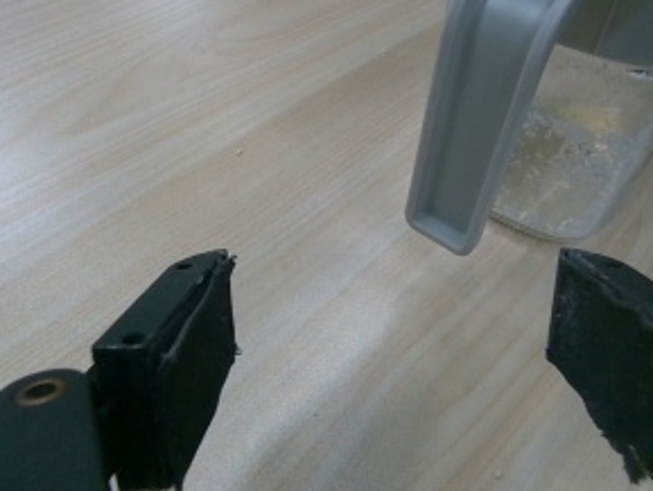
The grey lid located at x=480, y=109 appears at a camera distance of 11.0 cm.
Relative to the camera, the jar located at x=597, y=118 sits at a depth of 12.5 cm.
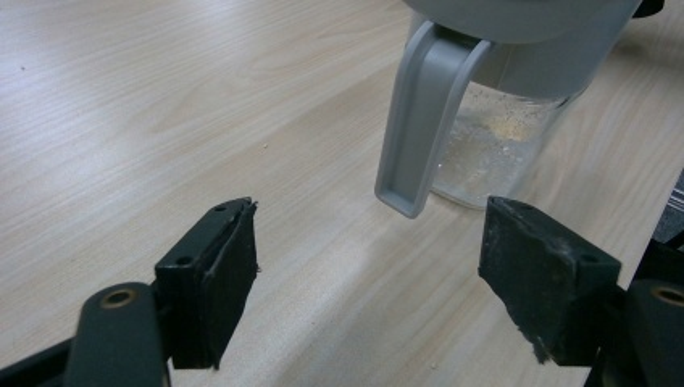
Point x=12, y=124 appears at a camera distance of 21.2 cm.
Relative to the camera, point x=271, y=108 sits at a depth of 23.0 cm.
